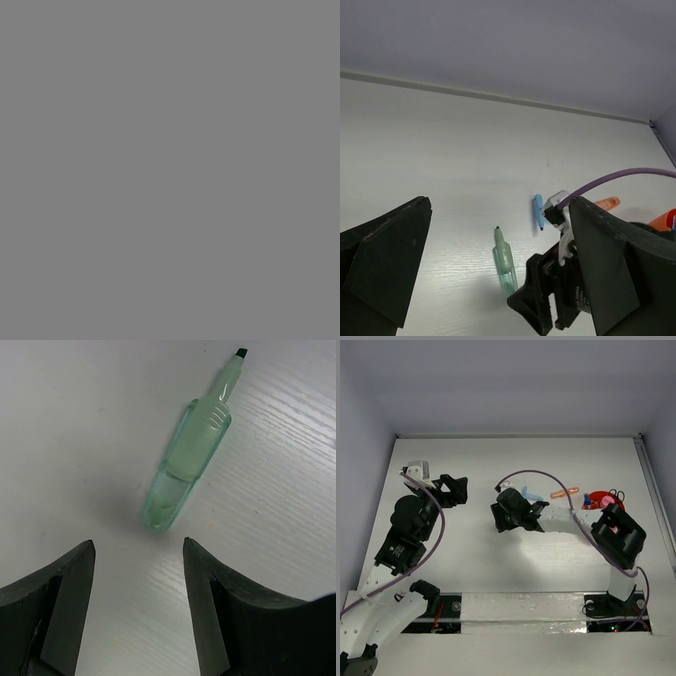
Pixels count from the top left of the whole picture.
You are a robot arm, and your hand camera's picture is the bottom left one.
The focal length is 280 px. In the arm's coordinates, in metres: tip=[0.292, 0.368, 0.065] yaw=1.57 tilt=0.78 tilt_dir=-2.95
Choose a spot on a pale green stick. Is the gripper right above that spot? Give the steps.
Pale green stick: pixel (193, 457)
Spot straight below the gripper: (150, 533)
Error right in the picture ≈ 0.028 m
Error up in the picture ≈ 0.048 m
Picture right, in the arm's axes = (cos(yaw), sin(yaw)) = (cos(1.57), sin(1.57)) = (0.001, 1.000)
Picture up, in the arm's axes = (-sin(yaw), cos(yaw)) = (-1.000, 0.001)
Move = error right * picture right + error up * picture up = 0.028 * (0.001, 1.000) + 0.048 * (-1.000, 0.001) = (-0.048, 0.028) m
Target = tip + move = (0.292, 0.368) + (-0.048, 0.028) = (0.244, 0.396) m
Length of the move = sqrt((-0.048)^2 + 0.028^2) = 0.056 m
Lined up (within 0.02 m)? 0.056 >= 0.02, so no
